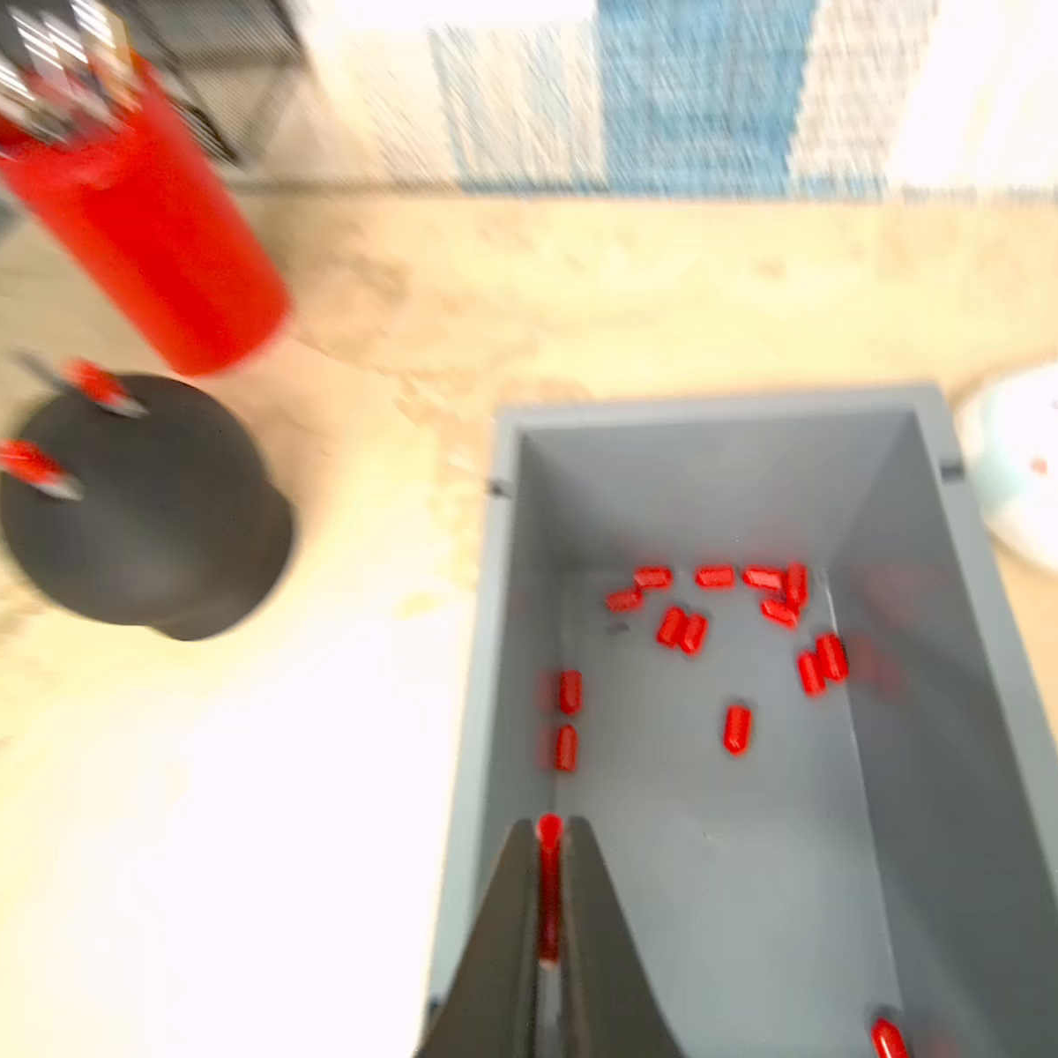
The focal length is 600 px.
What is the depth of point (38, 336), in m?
0.504
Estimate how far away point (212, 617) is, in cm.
32.3
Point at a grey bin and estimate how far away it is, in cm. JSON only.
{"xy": [852, 872], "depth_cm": 23.5}
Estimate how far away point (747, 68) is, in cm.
41.5
